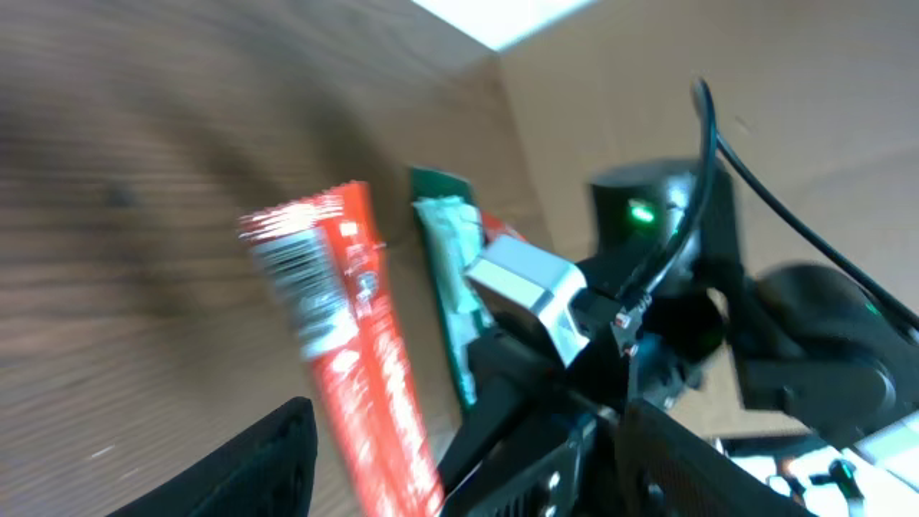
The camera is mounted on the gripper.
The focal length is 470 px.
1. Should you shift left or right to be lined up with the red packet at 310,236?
My answer: left.
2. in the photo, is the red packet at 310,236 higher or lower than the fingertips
In the photo, the red packet at 310,236 appears higher than the fingertips.
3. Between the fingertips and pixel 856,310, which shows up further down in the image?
The fingertips are further down in the image.
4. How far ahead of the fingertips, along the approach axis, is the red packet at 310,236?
I'd say 4.3cm.
